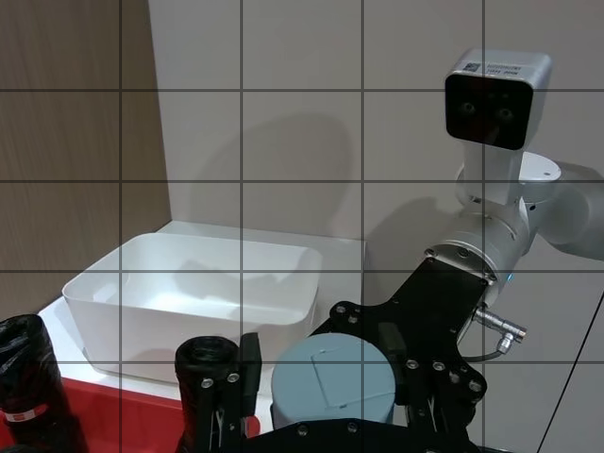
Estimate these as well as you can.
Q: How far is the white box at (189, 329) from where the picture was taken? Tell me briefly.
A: About 40.3cm from the camera.
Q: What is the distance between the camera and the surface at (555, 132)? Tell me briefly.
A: 70.0cm from the camera.
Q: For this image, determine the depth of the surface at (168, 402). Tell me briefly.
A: I'd say 34.7cm.
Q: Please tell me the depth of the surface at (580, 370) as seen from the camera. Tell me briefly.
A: It's 87.7cm away.
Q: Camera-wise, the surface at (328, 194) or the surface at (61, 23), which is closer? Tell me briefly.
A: The surface at (61, 23) is closest.
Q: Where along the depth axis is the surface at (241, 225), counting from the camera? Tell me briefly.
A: 90.2cm or so.
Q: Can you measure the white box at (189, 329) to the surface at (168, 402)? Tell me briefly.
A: Roughly 7.7cm.
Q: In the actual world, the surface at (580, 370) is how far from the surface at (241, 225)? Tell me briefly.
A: Close to 88.2cm.
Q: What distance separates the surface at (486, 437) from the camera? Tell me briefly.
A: The surface at (486, 437) sits about 99.4cm away.
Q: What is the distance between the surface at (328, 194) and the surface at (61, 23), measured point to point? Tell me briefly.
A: About 56.0cm apart.
